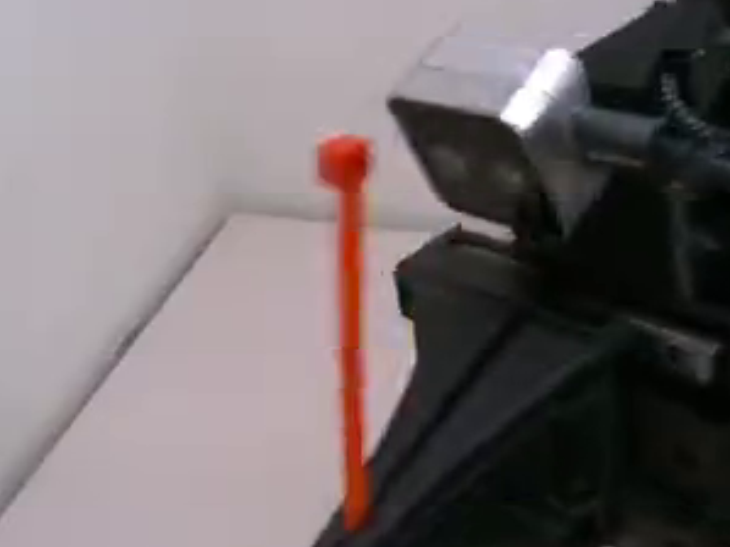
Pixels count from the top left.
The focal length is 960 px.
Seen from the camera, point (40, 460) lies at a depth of 29.9 inches.
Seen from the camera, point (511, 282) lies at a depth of 9.9 inches.
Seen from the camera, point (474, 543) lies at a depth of 9.1 inches.
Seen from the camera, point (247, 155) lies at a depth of 40.5 inches.
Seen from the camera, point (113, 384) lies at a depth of 32.5 inches.
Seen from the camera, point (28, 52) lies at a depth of 27.4 inches.
